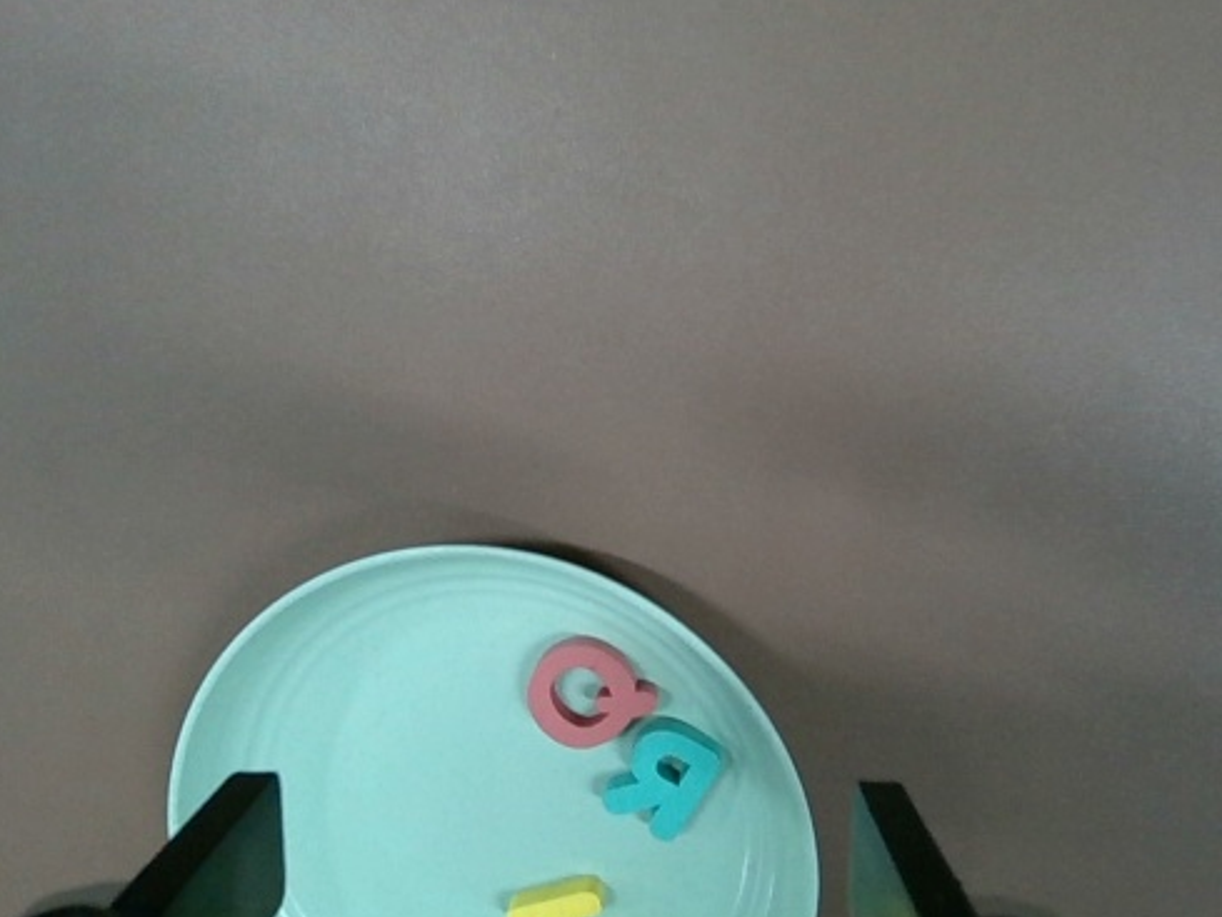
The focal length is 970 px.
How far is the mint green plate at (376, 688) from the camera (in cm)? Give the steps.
Real size: about 19.1 cm
Opposite edges: (171, 798), (803, 798)
Size in pixels = 803 - 171 = 632 px
Distance from the camera = focal length * real size / size in pixels = 970 * 19.1 / 632 = 29.3 cm
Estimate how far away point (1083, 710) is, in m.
0.285
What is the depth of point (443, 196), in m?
0.279
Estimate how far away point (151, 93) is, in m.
0.283
